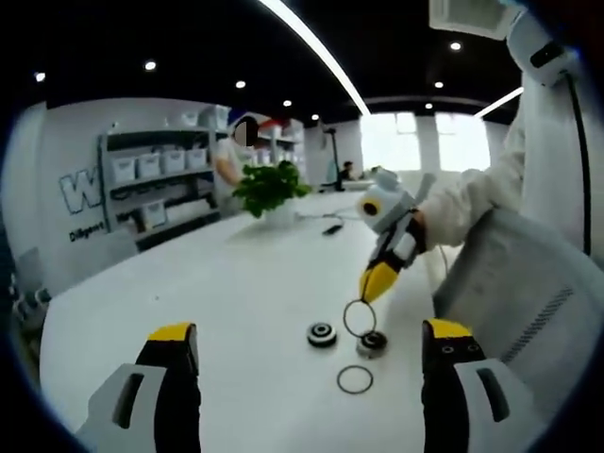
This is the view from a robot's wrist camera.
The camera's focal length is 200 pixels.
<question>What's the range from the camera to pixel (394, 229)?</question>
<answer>About 28.0 centimetres.</answer>
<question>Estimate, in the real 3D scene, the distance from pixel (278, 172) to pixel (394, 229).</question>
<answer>About 68.3 centimetres.</answer>
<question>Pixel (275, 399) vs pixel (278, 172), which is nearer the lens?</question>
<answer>Pixel (275, 399).</answer>
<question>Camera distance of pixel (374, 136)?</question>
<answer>About 464.9 centimetres.</answer>
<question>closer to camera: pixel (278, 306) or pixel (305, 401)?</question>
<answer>Pixel (305, 401).</answer>
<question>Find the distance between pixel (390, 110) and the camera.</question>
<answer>About 431.2 centimetres.</answer>
